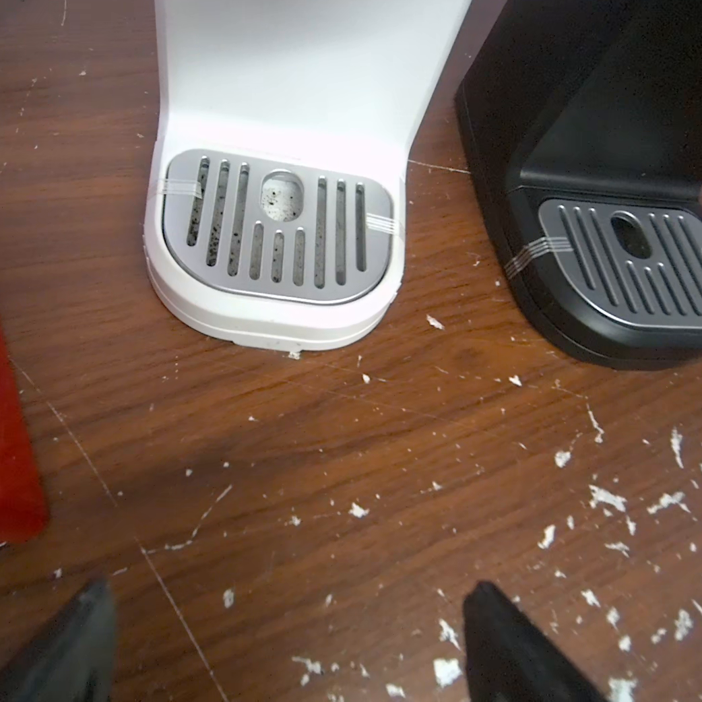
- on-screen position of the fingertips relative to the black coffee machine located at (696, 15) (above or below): below
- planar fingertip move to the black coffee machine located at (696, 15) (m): right: 0.16; up: 0.11
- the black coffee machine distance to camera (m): 0.17
